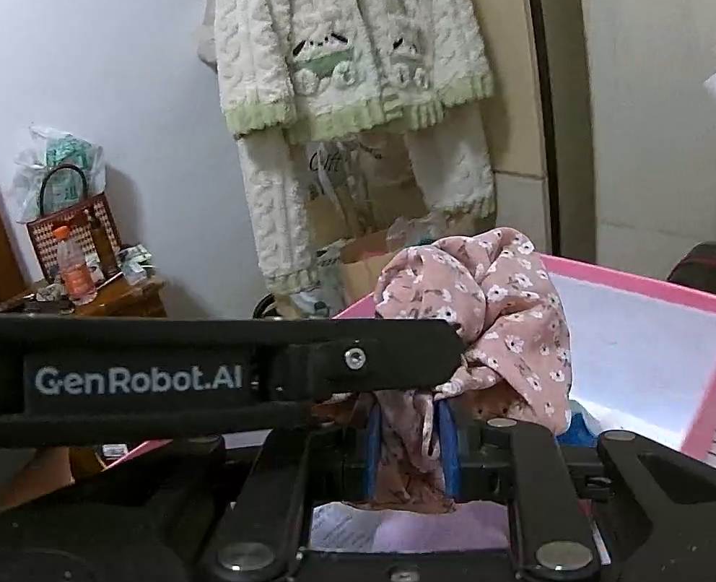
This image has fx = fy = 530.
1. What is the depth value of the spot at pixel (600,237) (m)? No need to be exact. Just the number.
1.00
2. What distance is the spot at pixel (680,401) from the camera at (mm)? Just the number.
291
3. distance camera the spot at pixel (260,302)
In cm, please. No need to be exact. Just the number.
175
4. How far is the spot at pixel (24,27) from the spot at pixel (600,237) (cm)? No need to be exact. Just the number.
148
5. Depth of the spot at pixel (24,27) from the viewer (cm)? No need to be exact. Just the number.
108
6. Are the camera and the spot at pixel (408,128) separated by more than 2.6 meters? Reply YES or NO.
NO
